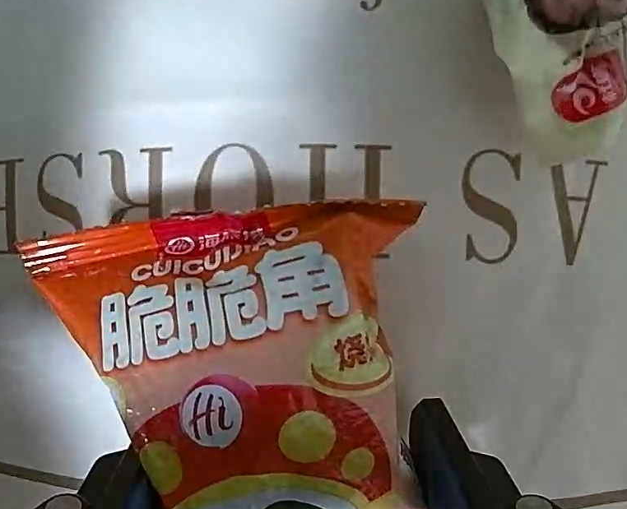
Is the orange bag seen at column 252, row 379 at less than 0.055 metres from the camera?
No
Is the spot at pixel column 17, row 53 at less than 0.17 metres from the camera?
Yes
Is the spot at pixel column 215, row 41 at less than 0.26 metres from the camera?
Yes
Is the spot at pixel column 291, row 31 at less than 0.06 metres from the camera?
No
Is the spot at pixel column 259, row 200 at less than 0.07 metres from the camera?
No
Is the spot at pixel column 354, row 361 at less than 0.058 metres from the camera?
No
